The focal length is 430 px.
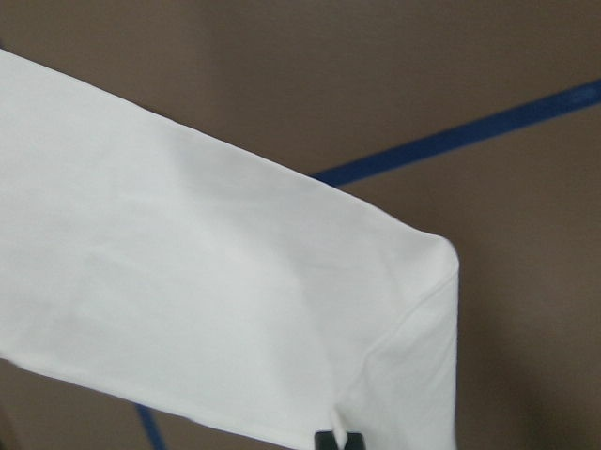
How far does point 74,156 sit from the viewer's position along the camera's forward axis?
0.25 m

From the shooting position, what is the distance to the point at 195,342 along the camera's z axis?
0.830ft

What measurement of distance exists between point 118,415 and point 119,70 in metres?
0.21

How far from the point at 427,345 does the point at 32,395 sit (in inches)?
10.28

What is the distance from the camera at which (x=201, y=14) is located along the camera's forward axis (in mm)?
218

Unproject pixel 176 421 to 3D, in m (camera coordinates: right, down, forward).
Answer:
(-0.078, 0.123, 0.270)

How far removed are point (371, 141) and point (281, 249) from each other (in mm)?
73

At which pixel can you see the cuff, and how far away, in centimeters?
[403,310], 22.1 centimeters

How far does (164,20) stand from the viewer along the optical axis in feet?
0.73

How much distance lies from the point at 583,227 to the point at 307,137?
0.14 m

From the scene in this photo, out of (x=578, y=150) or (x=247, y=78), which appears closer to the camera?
(x=578, y=150)

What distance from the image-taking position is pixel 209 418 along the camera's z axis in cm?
26.1

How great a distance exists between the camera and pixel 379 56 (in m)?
0.20

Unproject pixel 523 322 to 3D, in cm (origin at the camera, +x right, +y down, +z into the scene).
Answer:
(10.9, 4.9, 21.4)

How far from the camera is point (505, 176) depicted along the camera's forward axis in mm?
203

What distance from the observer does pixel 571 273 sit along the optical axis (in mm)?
205

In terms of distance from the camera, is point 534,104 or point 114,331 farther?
point 114,331

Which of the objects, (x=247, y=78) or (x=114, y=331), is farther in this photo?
(x=114, y=331)
